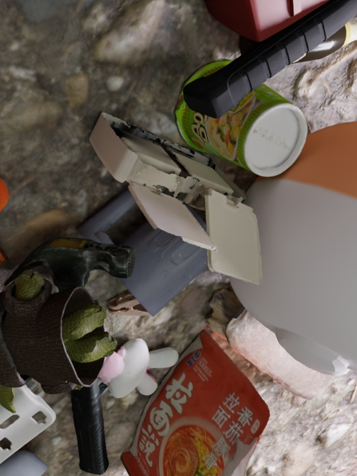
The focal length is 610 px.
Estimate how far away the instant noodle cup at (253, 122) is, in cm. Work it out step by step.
Opposite edges: (183, 85), (296, 159)
True size across the view ≈ 13.2 cm
Size in the image = √((296 − 183)² + (159 − 85)²) = 135 px
Depth = focal length × true size / size in the image = 610 × 13.2 / 135 = 59.6 cm
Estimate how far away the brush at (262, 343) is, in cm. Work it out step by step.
Opposite edges: (212, 297), (323, 393)
True size across the view ≈ 20.0 cm
Size in the image = √((323 − 212)² + (393 − 297)²) = 147 px
Depth = focal length × true size / size in the image = 610 × 20.0 / 147 = 83.0 cm
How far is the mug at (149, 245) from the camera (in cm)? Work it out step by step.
Opposite edges: (106, 203), (184, 288)
True size across the view ≈ 12.2 cm
Size in the image = √((184 − 106)² + (288 − 203)²) = 115 px
Depth = focal length × true size / size in the image = 610 × 12.2 / 115 = 64.7 cm
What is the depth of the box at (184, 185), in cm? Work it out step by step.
Opposite edges: (90, 134), (262, 261)
True size across the view ≈ 19.5 cm
Size in the image = √((262 − 90)² + (261 − 134)²) = 214 px
Depth = focal length × true size / size in the image = 610 × 19.5 / 214 = 55.6 cm
